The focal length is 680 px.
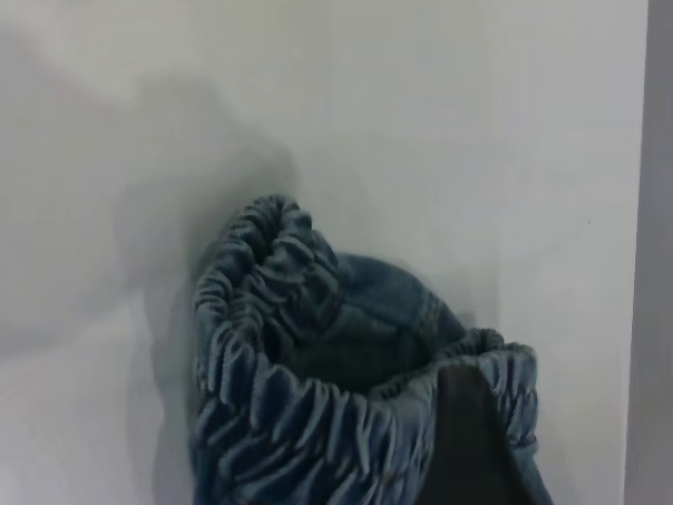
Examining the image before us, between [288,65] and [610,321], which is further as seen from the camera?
[610,321]

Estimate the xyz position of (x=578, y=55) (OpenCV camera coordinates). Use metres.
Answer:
(0.119, -0.097, 0.339)

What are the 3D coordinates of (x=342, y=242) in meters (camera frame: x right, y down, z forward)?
(0.002, -0.004, 0.268)

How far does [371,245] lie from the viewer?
0.906 ft

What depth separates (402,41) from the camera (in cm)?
26.0

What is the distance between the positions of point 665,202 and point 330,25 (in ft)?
1.106

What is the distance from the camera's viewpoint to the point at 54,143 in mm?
192

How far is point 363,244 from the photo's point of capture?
27.4cm

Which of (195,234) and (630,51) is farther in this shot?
(630,51)

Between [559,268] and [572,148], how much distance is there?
6.6 centimetres

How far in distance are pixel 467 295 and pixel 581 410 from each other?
16.7 centimetres

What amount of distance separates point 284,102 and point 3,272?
0.102 meters

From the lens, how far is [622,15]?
356mm

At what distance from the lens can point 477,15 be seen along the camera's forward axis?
283 mm

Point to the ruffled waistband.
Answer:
[318,401]

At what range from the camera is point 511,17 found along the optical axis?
0.298 metres

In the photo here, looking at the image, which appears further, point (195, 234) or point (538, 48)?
point (538, 48)

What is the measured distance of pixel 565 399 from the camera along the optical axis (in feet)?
1.380
